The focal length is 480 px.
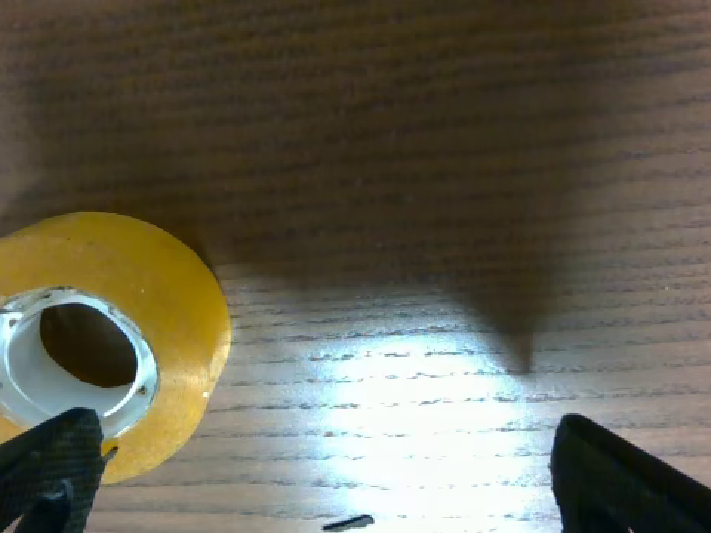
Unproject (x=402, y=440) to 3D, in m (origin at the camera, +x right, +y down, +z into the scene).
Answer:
(0.011, 0.042, 0.117)

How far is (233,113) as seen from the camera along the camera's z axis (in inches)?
3.61

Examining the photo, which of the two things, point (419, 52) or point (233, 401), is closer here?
point (419, 52)

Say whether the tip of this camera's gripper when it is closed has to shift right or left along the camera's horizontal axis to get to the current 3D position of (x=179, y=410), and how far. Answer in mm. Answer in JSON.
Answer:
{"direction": "left", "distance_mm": 27}

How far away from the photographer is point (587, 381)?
0.112m

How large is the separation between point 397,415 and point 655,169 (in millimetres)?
74

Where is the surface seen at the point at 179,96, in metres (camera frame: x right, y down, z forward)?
(-0.034, -0.033, 0.090)

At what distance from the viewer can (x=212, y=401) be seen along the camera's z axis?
0.112 m

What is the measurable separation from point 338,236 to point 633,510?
0.067 metres

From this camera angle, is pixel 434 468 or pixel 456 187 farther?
pixel 434 468

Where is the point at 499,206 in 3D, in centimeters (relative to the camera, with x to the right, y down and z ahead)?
(2.9, -1.2, 9.8)

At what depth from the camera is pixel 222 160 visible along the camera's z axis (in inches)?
3.72

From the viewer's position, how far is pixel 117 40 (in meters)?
0.087

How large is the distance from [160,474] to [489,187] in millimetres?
105

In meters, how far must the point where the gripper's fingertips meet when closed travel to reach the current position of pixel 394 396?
0.024

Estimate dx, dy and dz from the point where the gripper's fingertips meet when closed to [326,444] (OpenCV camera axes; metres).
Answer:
(0.000, 0.009, 0.022)

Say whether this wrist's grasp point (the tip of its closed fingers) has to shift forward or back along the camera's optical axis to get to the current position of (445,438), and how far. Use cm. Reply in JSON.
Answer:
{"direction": "forward", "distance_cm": 2.2}

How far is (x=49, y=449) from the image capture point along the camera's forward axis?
7.6cm

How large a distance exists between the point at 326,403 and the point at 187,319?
4.2 cm

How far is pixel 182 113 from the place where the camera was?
0.091 meters

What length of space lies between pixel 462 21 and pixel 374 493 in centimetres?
10.8

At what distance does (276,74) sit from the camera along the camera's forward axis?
9.0cm

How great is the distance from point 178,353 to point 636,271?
0.094m

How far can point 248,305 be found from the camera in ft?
0.343
